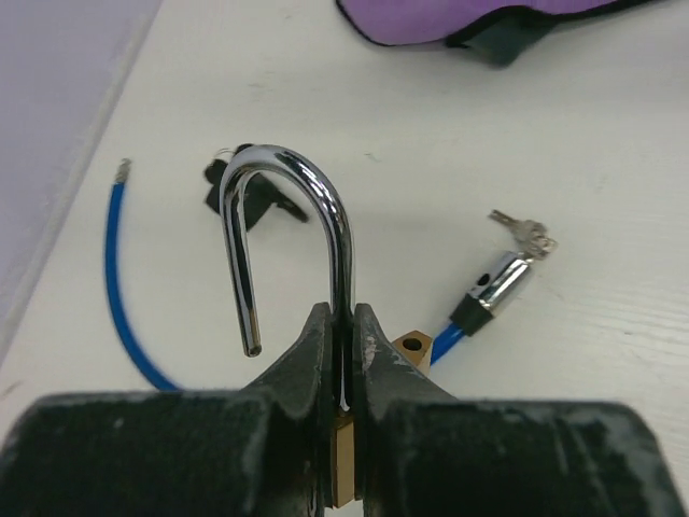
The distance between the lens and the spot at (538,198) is 30 cm.
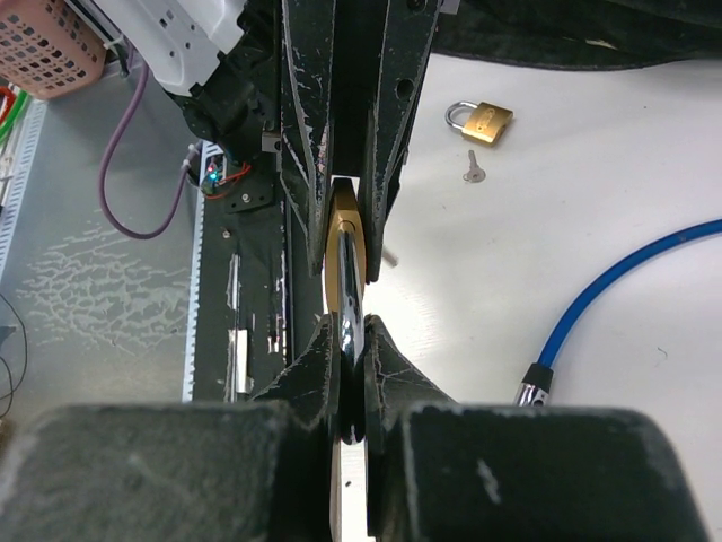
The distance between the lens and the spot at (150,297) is 56 cm.
